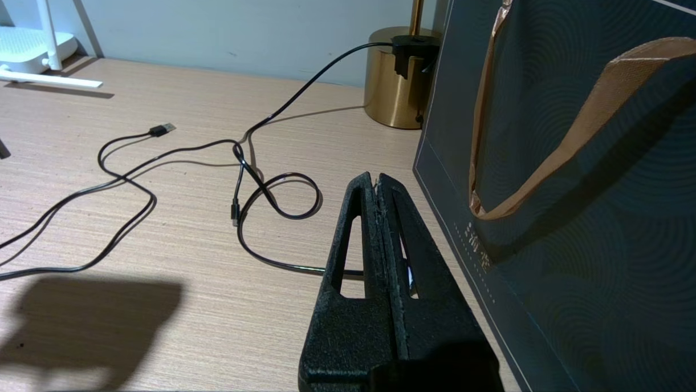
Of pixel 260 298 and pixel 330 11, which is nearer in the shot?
pixel 260 298

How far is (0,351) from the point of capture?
0.894ft

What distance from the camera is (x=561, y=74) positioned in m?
0.205

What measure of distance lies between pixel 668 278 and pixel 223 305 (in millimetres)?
290

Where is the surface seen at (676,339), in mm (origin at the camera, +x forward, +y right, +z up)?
(161, 142, -62)

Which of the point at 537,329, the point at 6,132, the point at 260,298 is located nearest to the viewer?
the point at 537,329

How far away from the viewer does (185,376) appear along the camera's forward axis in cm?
26.6

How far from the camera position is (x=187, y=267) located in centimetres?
33.4

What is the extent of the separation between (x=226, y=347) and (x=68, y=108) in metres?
0.451

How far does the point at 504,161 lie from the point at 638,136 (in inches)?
3.82

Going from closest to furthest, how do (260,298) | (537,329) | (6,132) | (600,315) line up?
(600,315)
(537,329)
(260,298)
(6,132)

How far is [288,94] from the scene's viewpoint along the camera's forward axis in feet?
1.892

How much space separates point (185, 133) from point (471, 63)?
1.201 ft

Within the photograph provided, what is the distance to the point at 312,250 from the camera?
357mm

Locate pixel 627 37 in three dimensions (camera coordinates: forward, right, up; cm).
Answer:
(16.6, 12.4, 7.0)

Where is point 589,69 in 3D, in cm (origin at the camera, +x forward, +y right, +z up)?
(18.7, 12.1, 6.4)

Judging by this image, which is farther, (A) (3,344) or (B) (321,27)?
(B) (321,27)

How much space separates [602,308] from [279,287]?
0.767ft

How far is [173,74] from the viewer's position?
60.5 centimetres

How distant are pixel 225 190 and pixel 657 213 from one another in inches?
14.52

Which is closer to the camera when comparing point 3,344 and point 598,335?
point 598,335

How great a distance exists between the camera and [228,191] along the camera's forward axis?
0.410m

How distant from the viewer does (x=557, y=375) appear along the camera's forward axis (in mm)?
235
